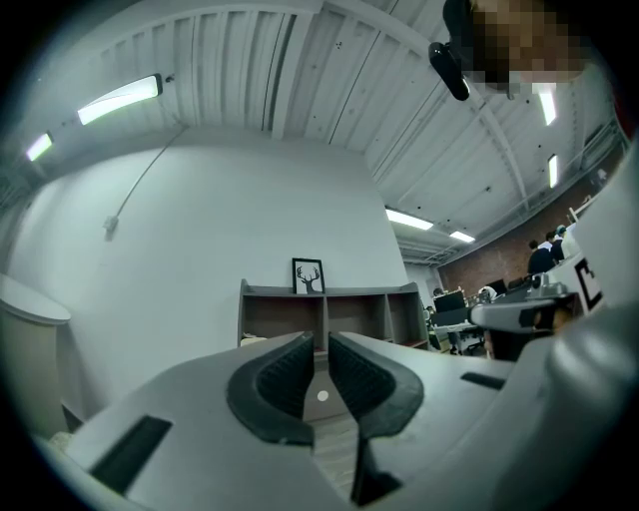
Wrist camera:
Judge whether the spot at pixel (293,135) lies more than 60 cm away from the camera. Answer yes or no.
yes
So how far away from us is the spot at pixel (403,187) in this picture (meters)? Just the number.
2.098
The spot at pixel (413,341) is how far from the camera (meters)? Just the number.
0.728
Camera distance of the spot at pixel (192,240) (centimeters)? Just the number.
62.6
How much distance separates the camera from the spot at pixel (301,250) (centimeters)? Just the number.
79.8
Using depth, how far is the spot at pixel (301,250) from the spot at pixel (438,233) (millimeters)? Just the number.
4062
